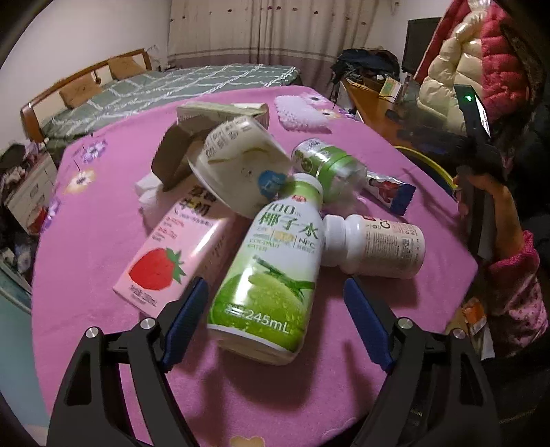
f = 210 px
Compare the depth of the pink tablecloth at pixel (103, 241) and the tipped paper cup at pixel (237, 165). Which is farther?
pink tablecloth
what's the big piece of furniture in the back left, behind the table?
a bed
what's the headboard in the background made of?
Its frame looks like wood.
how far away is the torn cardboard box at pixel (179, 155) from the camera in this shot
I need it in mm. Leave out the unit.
155
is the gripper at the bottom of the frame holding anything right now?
no, its jaws look open and empty
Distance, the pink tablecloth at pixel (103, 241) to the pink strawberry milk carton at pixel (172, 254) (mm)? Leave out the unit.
124
